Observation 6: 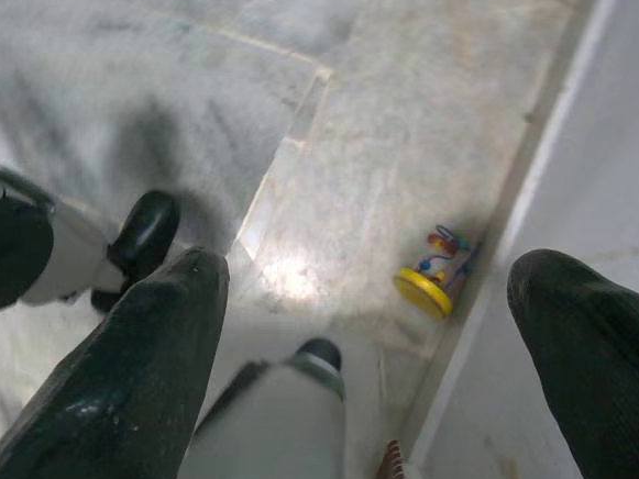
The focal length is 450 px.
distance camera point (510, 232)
55.7 cm
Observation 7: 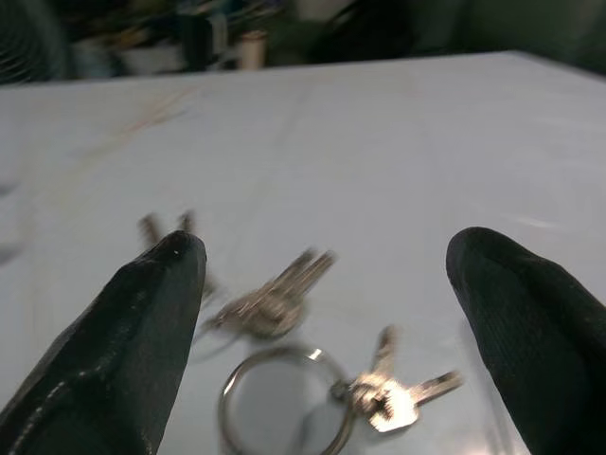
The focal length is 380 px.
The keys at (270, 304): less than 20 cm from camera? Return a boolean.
true
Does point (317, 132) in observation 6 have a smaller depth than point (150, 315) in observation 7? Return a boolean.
false
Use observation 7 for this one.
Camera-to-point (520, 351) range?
7.3 cm
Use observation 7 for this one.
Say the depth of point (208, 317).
15.8 cm
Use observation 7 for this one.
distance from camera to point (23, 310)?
15.5 cm
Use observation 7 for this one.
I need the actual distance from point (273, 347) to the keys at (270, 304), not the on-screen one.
2.1 cm
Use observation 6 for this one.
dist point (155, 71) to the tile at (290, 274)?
35.9 cm
